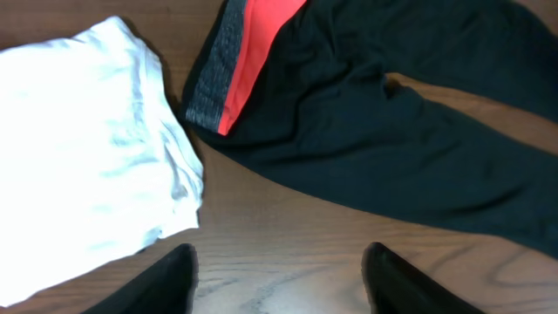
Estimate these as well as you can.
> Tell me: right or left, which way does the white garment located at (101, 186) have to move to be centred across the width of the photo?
right
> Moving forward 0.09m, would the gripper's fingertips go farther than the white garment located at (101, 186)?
No.
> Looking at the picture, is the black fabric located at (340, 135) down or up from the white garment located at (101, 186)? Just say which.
up
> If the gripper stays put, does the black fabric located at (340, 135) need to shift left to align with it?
Yes.
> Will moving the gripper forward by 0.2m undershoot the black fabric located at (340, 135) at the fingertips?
Yes.
